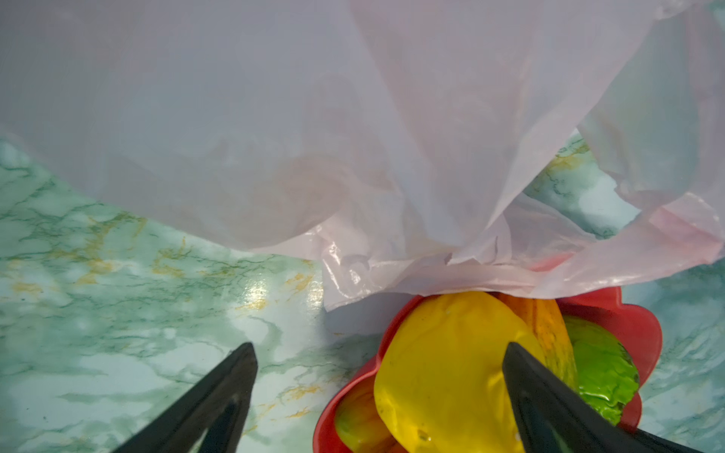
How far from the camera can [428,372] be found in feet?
0.363

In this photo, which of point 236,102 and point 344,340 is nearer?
point 236,102

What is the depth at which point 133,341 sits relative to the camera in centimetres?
16.3

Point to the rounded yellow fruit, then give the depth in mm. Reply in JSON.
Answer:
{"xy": [443, 365], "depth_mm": 111}

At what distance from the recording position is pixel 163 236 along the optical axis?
5.78 inches

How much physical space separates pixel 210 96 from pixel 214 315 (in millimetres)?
127

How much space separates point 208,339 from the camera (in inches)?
6.76

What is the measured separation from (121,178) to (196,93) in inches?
2.33

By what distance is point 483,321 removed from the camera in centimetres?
11.9

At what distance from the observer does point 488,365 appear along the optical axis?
10.8 centimetres

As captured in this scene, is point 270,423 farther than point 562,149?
Yes

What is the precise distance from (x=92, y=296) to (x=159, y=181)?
3.11 inches

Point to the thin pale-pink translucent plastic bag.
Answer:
[353, 137]

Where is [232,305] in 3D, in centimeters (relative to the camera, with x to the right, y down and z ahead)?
(-9.4, 5.7, 16.7)

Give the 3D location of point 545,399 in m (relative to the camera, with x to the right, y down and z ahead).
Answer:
(0.047, 0.048, 0.070)

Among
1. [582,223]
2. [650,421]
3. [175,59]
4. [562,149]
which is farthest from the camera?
[650,421]

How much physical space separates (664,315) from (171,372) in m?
0.445

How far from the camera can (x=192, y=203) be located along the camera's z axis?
0.479ft

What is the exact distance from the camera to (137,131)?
0.131m
